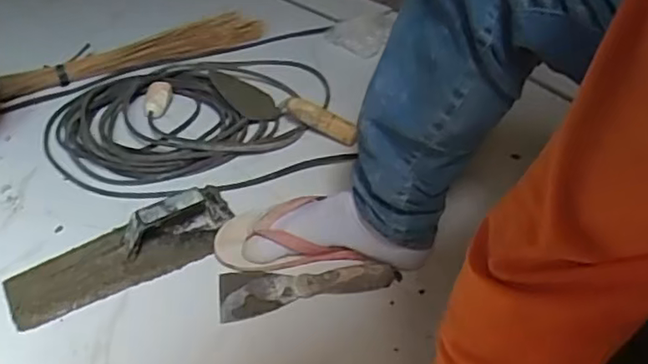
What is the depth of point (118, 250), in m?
0.72
